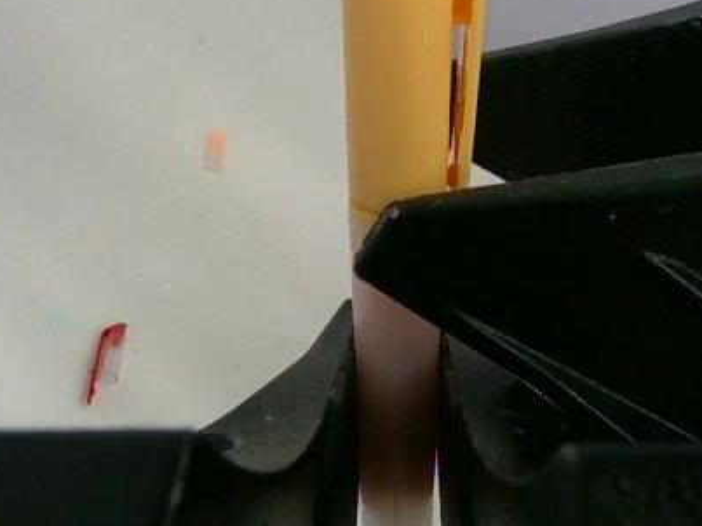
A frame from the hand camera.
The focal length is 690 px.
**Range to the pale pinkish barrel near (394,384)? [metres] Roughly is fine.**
0.11 m

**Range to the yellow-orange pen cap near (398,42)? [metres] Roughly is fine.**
0.08 m

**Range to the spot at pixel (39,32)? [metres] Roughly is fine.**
0.52 m

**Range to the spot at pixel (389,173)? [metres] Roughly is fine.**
0.09 m

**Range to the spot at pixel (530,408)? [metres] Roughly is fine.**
0.09 m

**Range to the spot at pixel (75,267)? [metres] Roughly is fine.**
0.41 m

